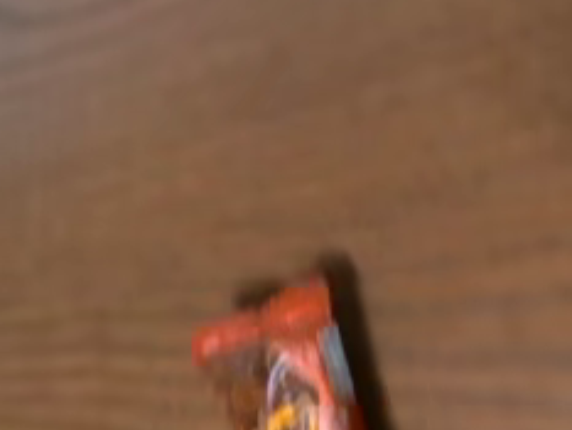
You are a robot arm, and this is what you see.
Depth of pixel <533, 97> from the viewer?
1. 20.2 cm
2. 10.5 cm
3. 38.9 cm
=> 1.
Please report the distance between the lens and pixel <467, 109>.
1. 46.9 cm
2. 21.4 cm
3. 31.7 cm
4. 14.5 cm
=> 2.
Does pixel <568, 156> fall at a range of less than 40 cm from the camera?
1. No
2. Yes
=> 2.
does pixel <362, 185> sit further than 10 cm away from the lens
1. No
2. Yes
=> 2.
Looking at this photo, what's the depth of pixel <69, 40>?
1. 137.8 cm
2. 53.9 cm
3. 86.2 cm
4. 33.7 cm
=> 4.
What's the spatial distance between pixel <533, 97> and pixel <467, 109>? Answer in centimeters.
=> 1.9 cm
